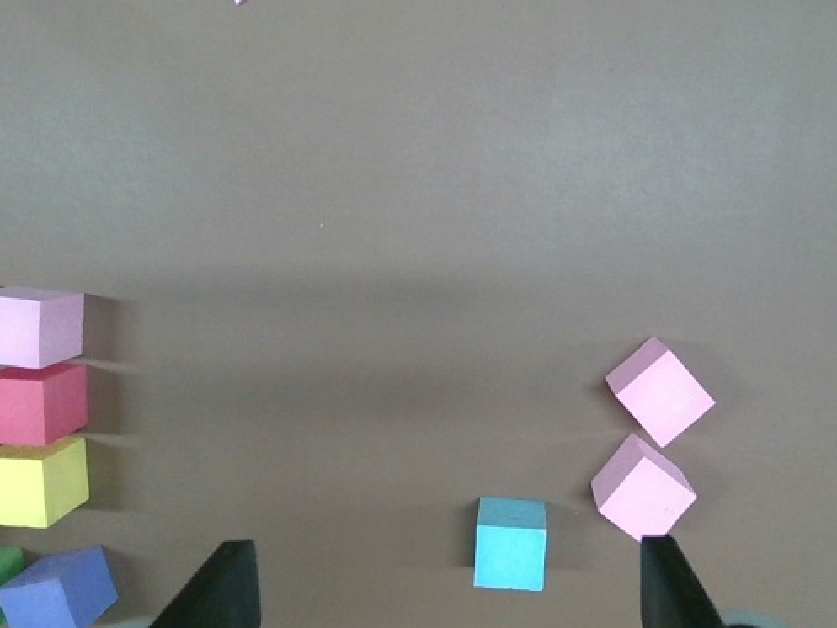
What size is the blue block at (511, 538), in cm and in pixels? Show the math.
Physical size: about 7.7 cm
Endpoints: (508, 587), (514, 498)
Size in pixels = sqrt((514 - 508)^2 + (587 - 498)^2) = 89 px
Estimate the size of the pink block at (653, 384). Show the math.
Physical size: about 7.7 cm
Endpoints: (629, 357), (688, 425)
Size in pixels = sqrt((688 - 629)^2 + (425 - 357)^2) = 90 px
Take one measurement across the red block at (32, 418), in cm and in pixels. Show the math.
Physical size: about 6.6 cm
Endpoints: (29, 369), (34, 445)
Size in pixels = sqrt((34 - 29)^2 + (445 - 369)^2) = 76 px
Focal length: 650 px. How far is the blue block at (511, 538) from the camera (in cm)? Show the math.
Distance from the camera = focal length * physical size / size in pixels = 650 * 7.7 / 89 = 56.2 cm
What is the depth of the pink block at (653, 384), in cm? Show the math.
Distance from the camera = focal length * physical size / size in pixels = 650 * 7.7 / 90 = 55.6 cm
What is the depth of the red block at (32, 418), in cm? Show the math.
Distance from the camera = focal length * physical size / size in pixels = 650 * 6.6 / 76 = 56.4 cm
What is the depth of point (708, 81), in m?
0.559
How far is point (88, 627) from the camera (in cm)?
64.9
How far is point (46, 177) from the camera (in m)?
0.585
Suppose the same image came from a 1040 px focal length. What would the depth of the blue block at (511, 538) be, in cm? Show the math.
Distance from the camera = focal length * physical size / size in pixels = 1040 * 7.7 / 89 = 90.0 cm
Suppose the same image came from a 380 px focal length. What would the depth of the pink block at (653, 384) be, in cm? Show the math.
Distance from the camera = focal length * physical size / size in pixels = 380 * 7.7 / 90 = 32.5 cm
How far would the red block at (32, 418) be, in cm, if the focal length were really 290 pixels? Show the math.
Distance from the camera = focal length * physical size / size in pixels = 290 * 6.6 / 76 = 25.2 cm
